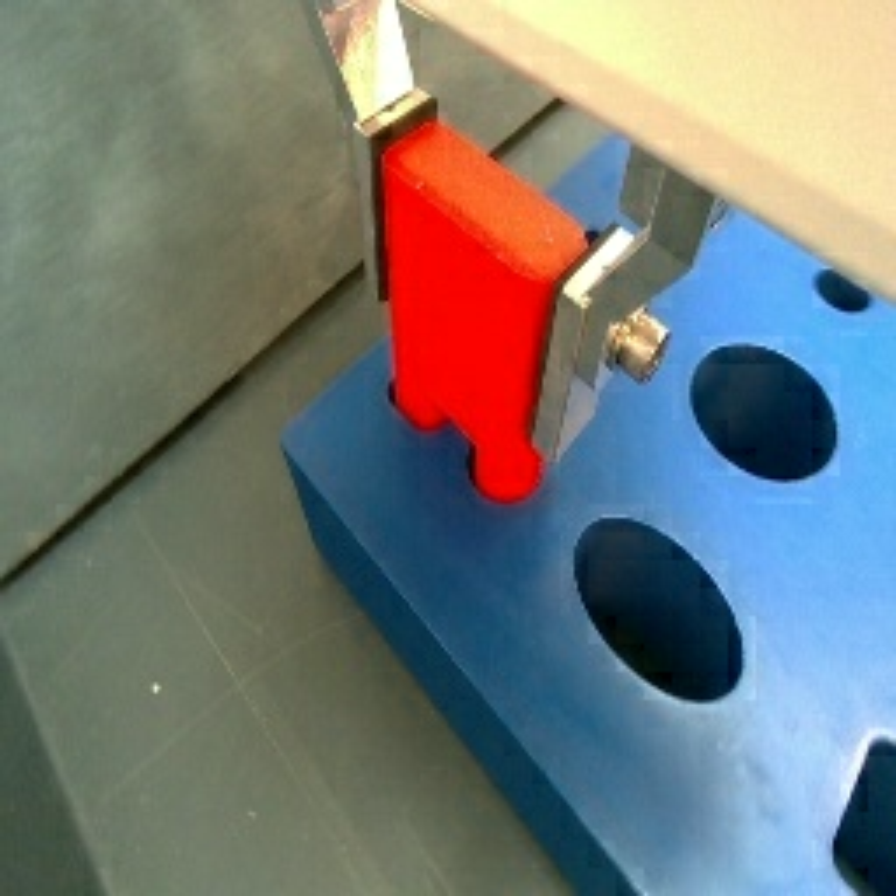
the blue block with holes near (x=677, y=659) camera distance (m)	0.17
